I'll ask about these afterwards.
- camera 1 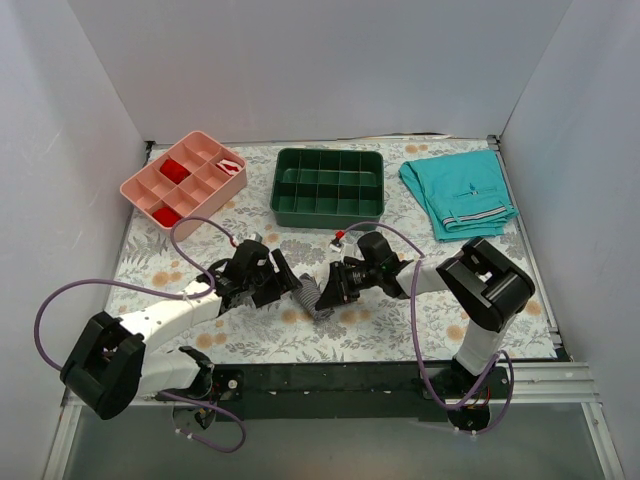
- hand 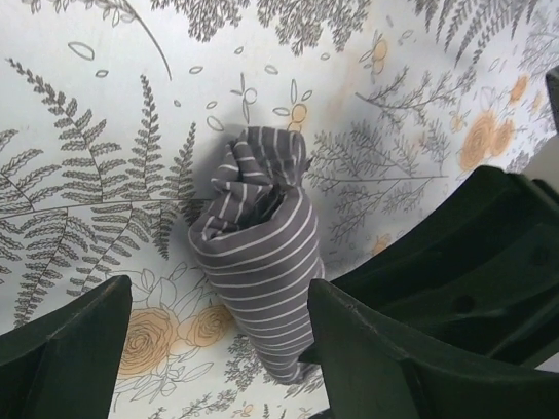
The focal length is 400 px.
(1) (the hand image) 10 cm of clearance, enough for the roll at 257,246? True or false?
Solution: True.
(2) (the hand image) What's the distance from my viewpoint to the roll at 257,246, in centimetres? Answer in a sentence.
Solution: It's about 15.3 cm away.
